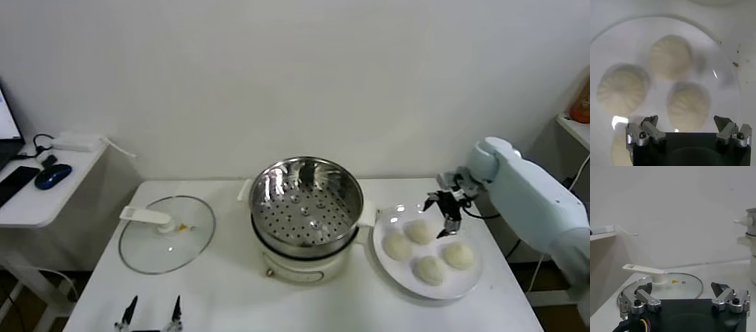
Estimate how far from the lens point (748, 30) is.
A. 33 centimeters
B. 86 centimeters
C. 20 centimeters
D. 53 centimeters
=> A. 33 centimeters
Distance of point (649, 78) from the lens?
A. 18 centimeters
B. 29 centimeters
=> B. 29 centimeters
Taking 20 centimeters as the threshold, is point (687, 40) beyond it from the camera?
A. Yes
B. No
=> A. Yes
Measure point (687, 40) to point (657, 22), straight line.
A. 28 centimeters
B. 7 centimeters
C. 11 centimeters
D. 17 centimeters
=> B. 7 centimeters
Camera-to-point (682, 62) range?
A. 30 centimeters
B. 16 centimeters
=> A. 30 centimeters
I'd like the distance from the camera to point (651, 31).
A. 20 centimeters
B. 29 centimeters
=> B. 29 centimeters
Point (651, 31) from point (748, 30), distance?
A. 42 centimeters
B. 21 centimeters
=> B. 21 centimeters
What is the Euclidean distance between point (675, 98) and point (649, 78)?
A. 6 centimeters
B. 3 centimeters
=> A. 6 centimeters
